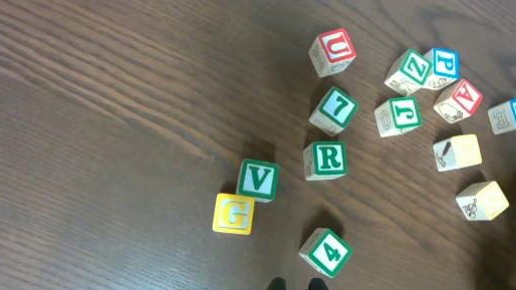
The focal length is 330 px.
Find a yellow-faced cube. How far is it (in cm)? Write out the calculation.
Pixel: (235, 206)
Opposite edges: (215, 211), (252, 217)
Span in the image = sqrt((252 - 215)^2 + (217 - 211)^2) = 37 px
True span: about 2.9 cm
Distance = focal length * true span / span in the image = 330 * 2.9 / 37 = 25.9 cm
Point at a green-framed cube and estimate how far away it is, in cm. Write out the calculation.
Pixel: (257, 182)
Opposite edges: (239, 177), (277, 184)
Span in the image = sqrt((277 - 239)^2 + (184 - 177)^2) = 39 px
True span: about 3.1 cm
Distance = focal length * true span / span in the image = 330 * 3.1 / 39 = 26.2 cm
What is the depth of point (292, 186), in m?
0.31
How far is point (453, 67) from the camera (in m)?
0.33
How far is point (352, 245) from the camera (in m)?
0.31
